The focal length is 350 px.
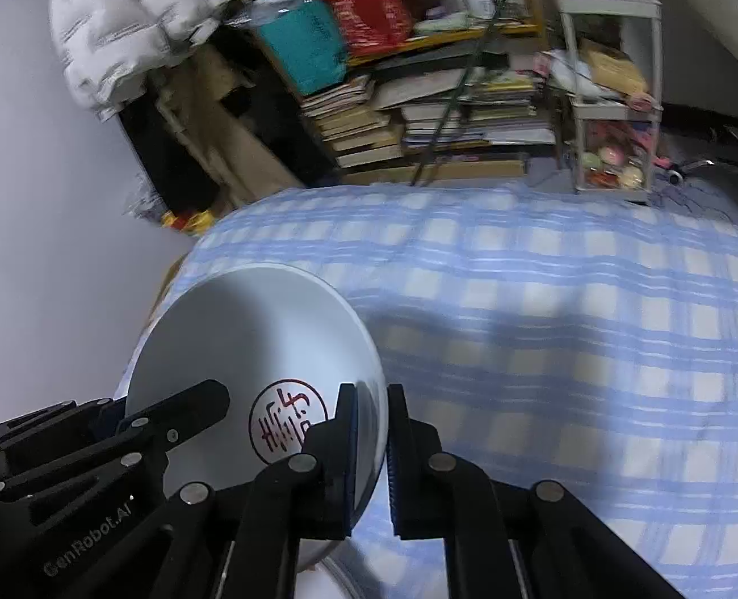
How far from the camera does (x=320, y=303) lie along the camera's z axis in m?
0.12

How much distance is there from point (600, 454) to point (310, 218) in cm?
37.7

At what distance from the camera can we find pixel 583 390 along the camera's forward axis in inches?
7.61

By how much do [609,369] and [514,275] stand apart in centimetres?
10.8

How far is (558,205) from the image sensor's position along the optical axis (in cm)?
28.6

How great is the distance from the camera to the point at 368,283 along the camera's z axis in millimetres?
314

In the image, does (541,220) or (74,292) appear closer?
(541,220)

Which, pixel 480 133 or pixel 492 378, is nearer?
pixel 492 378

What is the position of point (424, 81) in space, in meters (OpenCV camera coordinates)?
(0.143, -0.565, 0.773)

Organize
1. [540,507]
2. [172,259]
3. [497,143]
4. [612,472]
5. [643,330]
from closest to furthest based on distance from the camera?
[540,507], [612,472], [643,330], [497,143], [172,259]

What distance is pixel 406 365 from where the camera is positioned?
0.854ft

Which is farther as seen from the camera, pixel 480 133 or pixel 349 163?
pixel 349 163

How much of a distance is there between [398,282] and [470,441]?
0.15 m

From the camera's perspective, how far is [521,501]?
65mm

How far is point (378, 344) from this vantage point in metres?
0.28

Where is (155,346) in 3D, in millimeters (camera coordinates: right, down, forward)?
(-90, 20, 128)

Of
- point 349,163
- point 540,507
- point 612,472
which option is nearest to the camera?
point 540,507

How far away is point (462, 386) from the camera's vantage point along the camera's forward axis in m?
0.23

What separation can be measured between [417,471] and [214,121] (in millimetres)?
1062

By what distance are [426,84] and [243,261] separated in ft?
2.25

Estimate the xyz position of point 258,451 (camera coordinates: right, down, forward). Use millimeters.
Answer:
(-51, 69, 143)

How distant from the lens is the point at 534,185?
2.694 ft

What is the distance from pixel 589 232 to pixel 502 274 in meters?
0.09
